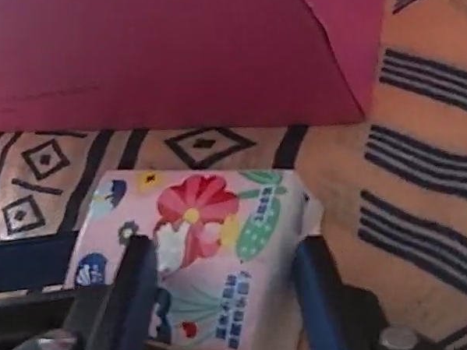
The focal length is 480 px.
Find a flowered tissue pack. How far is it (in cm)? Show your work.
Pixel: (210, 265)
Edges: (171, 349), (218, 171)
Apparent size = √((218 − 171)² + (349 − 171)²) = 184 px
True size ≈ 5.0 cm
Depth = focal length × true size ÷ apparent size = 480 × 5.0 ÷ 184 = 13.0 cm
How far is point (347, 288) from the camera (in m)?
0.095
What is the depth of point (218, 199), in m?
0.128
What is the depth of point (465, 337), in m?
0.100
